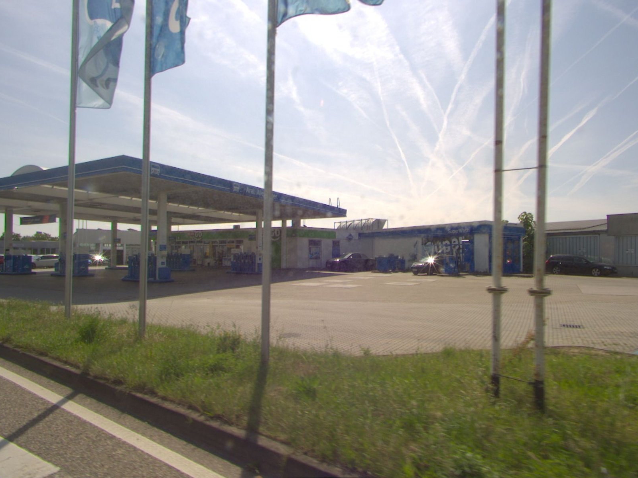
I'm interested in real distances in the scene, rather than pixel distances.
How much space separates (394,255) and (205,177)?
18.5m

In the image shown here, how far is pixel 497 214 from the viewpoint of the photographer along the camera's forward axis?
3.47m

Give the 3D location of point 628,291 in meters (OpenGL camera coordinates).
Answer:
(15.06, -2.47, -18.53)

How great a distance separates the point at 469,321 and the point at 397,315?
196 cm

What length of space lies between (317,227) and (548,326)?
28875 mm

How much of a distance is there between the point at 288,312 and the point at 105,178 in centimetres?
1357

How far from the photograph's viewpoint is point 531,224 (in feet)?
113

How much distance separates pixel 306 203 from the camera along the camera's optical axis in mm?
29725

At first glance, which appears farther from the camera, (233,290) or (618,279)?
(618,279)

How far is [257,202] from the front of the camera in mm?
27137

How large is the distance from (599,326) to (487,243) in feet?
66.1

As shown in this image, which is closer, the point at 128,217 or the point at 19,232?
the point at 19,232

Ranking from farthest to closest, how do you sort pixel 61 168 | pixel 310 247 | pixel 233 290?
pixel 310 247
pixel 61 168
pixel 233 290

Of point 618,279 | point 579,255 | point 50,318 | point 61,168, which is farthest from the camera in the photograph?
point 579,255

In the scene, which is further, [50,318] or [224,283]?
[224,283]

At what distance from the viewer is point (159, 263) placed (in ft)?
74.6

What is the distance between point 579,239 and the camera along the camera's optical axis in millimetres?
31094

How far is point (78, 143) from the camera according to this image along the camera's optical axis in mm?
7646

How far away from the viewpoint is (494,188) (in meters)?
3.33

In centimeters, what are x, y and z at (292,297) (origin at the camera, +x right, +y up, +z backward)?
(-102, -218, -1511)

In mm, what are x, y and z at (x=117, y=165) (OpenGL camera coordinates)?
(-8868, 3099, -17568)

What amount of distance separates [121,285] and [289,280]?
9.13m

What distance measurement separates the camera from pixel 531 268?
3289 cm
